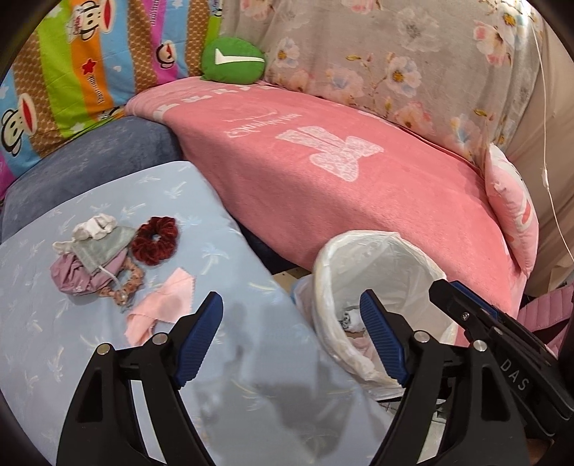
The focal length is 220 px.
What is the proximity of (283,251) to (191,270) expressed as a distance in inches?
10.91

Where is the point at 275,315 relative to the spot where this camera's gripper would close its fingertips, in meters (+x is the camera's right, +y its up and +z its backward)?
(-0.019, -0.059, -0.116)

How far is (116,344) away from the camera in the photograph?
0.172 metres

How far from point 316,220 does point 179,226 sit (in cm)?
25.2

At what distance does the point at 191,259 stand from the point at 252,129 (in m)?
0.362

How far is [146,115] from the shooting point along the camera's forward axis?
60.5 cm

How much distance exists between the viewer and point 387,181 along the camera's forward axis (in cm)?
44.0

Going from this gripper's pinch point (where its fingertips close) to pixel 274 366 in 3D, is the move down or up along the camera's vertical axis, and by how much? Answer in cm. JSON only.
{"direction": "down", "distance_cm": 10.5}

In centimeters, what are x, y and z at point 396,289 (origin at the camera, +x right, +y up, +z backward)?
(20.8, -10.9, -39.5)

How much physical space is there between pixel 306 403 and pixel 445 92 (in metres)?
1.005

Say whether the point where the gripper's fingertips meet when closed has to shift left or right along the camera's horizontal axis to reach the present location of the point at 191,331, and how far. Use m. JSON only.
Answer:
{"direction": "left", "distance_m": 0.041}

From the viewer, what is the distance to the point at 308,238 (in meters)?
0.460

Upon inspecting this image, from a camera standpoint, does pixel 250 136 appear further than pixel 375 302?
Yes

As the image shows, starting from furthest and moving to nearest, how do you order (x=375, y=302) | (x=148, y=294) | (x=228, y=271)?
(x=228, y=271), (x=148, y=294), (x=375, y=302)

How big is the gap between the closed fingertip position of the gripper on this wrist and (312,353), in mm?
134

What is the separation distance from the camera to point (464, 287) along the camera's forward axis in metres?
0.133

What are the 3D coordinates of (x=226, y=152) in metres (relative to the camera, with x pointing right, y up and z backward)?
(-0.153, 0.193, -0.478)

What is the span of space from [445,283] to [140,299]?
0.314 metres

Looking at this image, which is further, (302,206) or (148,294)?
(302,206)

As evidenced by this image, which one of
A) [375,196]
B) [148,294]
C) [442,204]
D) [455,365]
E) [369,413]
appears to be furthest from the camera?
[442,204]

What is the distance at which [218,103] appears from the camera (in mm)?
619

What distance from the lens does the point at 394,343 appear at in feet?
0.239

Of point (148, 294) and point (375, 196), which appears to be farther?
point (375, 196)

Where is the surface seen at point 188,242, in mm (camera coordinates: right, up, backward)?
(-148, -11, -292)

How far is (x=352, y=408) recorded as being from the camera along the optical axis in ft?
0.587

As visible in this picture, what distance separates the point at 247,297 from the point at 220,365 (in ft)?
0.295

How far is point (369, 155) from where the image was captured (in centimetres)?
50.6
